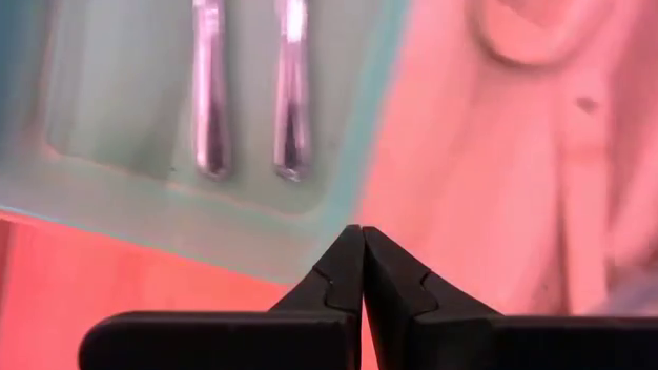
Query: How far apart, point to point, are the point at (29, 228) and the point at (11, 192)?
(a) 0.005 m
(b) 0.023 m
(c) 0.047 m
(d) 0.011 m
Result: b
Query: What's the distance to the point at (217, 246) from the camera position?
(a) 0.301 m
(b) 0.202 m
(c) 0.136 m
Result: b
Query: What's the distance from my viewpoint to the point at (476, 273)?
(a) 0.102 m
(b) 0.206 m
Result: b
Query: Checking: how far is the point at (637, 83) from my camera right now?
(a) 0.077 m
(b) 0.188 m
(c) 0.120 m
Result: b
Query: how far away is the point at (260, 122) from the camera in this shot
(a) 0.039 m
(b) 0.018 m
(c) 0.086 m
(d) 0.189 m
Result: d
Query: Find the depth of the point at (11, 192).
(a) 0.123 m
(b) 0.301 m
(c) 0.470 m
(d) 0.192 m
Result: d
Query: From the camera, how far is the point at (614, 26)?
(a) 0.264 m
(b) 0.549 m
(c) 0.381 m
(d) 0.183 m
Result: d
